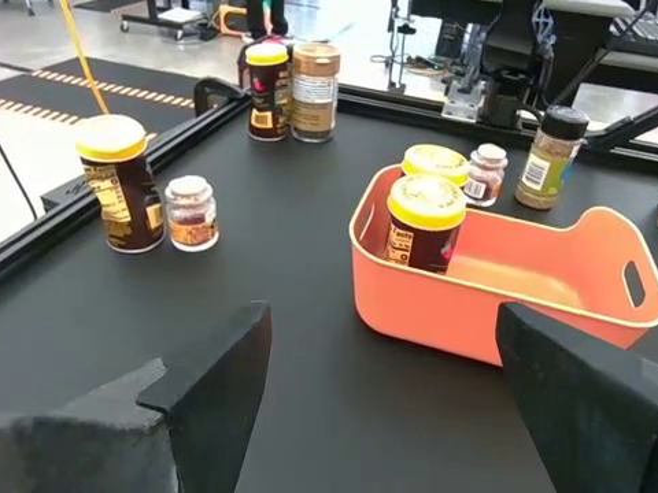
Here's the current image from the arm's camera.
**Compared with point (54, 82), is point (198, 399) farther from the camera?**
no

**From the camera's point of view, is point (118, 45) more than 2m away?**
yes

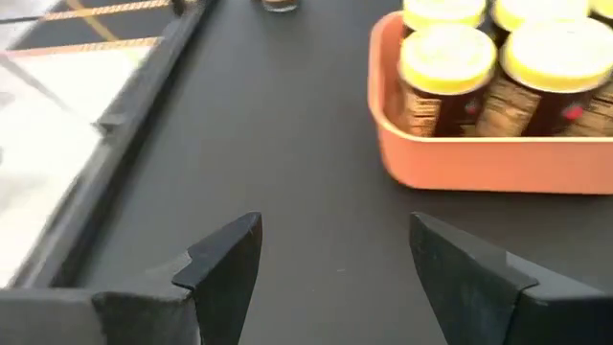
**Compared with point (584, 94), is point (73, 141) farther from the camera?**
yes

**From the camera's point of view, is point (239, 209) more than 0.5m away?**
no

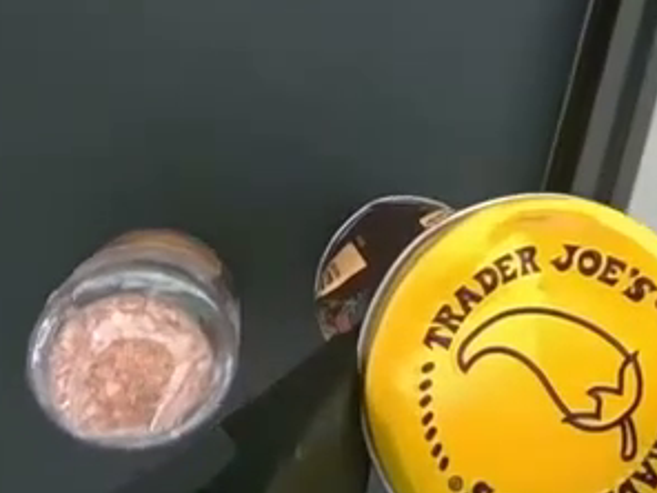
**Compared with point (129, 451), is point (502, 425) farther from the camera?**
no

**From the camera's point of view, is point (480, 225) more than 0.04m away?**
yes

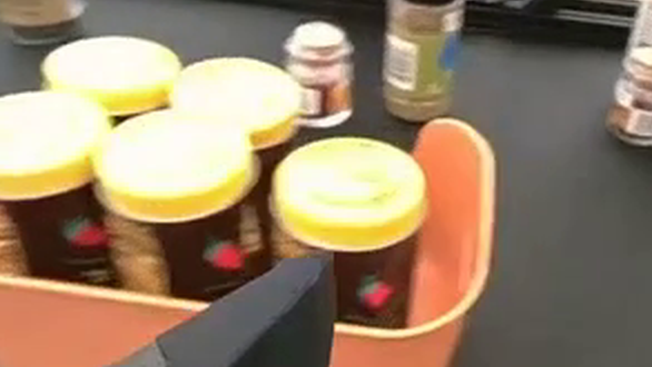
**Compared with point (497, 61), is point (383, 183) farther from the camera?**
no

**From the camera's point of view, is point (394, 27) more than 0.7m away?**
no

